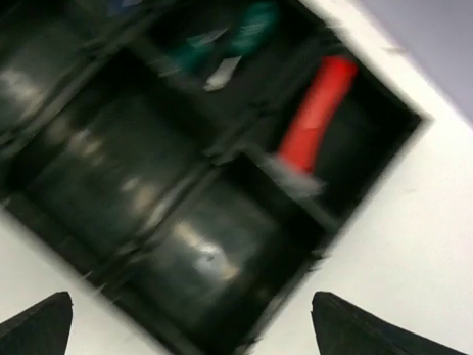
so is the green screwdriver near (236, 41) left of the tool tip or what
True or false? False.
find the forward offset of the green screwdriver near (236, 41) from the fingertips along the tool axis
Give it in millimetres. Around 299 mm.
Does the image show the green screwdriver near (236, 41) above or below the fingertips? Above.
